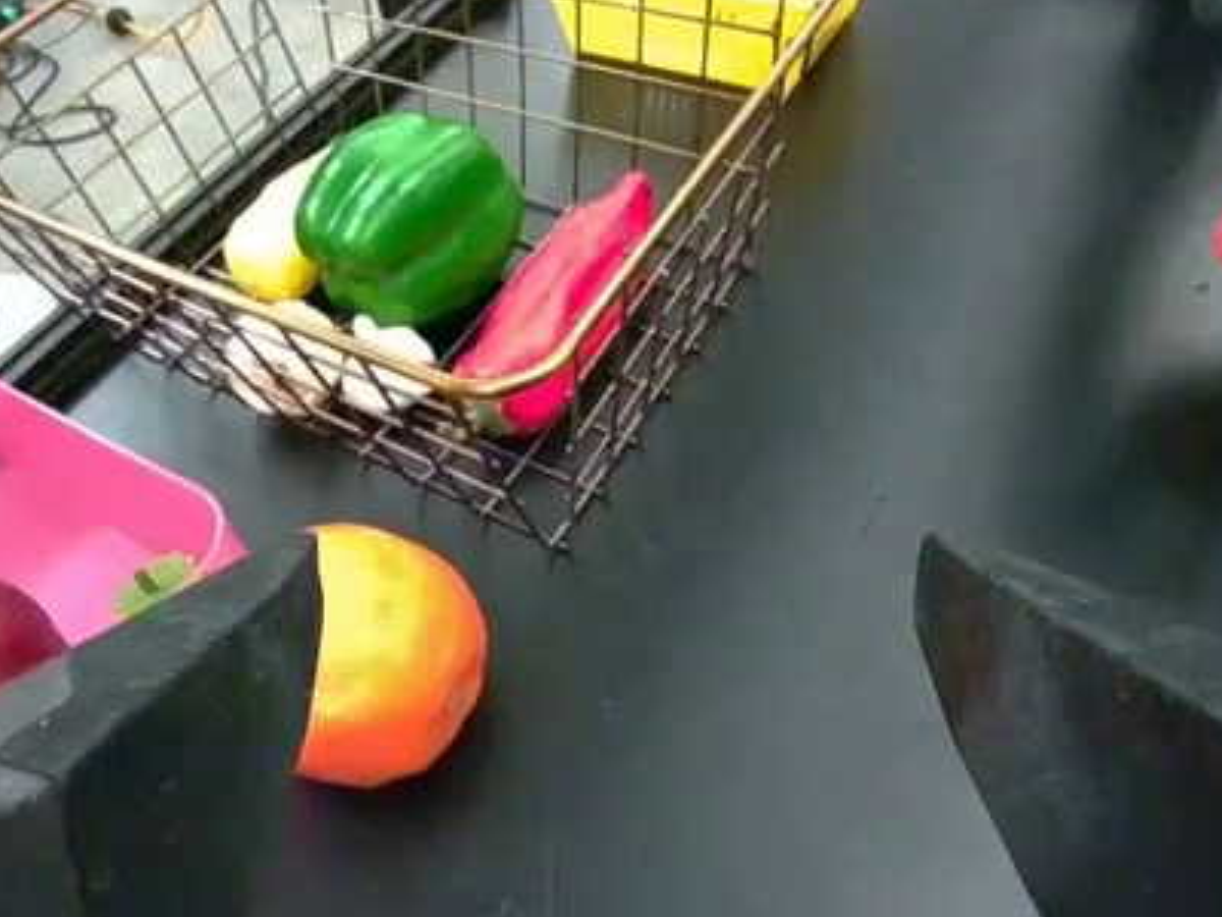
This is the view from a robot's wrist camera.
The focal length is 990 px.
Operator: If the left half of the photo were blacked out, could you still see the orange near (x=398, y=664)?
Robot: No.
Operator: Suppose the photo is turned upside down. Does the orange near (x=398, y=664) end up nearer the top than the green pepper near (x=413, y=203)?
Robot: Yes.
